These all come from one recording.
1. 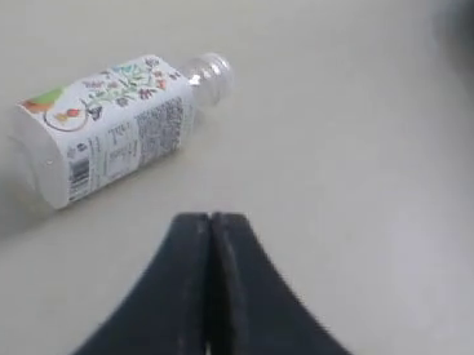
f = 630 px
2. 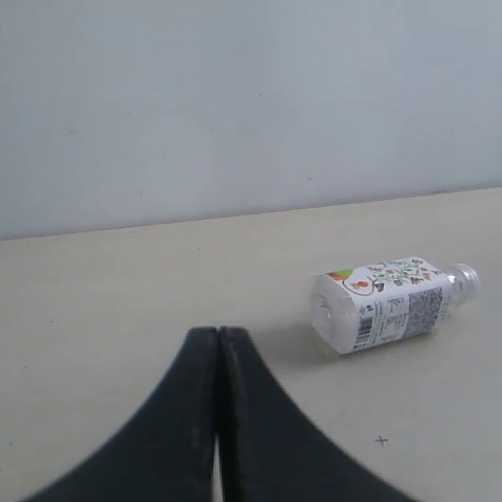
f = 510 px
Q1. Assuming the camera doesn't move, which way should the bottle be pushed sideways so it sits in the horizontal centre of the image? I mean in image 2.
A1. Left.

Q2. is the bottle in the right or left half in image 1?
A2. Left.

